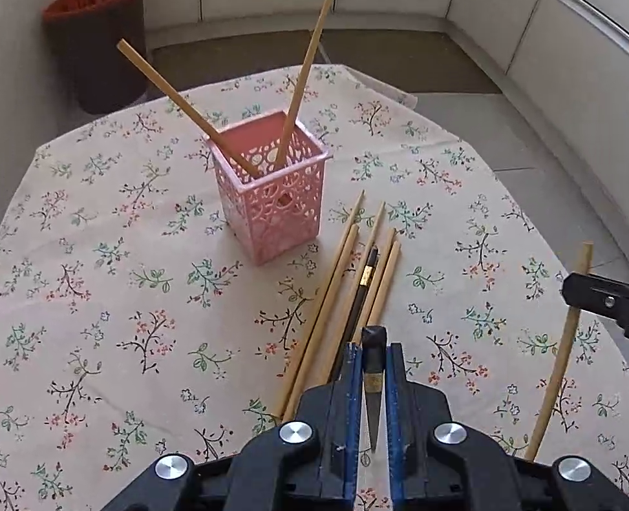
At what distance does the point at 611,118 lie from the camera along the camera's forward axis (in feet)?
2.131

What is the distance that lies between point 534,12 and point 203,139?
0.904 m

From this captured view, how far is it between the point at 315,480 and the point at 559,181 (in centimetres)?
101.4

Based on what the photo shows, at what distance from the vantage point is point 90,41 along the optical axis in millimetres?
706

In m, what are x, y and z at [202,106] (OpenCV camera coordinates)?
(-0.147, -0.186, 0.468)

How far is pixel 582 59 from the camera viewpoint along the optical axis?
68.0 centimetres

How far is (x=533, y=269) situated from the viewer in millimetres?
369

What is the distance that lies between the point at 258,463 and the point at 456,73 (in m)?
1.250

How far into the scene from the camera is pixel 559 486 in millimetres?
54

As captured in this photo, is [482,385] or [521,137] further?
[521,137]

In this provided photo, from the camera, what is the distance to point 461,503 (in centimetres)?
6.0

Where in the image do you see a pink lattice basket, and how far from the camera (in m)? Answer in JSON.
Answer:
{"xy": [276, 201], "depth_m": 0.305}

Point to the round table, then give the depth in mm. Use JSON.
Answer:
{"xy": [117, 302], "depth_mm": 328}

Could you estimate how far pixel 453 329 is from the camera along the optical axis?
33.0 cm

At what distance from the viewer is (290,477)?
0.232 ft

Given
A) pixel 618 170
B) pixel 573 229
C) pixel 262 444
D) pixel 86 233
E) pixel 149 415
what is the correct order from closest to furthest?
1. pixel 262 444
2. pixel 149 415
3. pixel 86 233
4. pixel 618 170
5. pixel 573 229

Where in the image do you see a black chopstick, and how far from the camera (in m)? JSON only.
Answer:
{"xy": [374, 346], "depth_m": 0.124}

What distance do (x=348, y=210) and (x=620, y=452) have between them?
1.197 feet

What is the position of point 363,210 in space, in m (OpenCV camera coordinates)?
(0.049, -0.045, 0.399)

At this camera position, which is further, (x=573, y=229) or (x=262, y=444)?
(x=573, y=229)
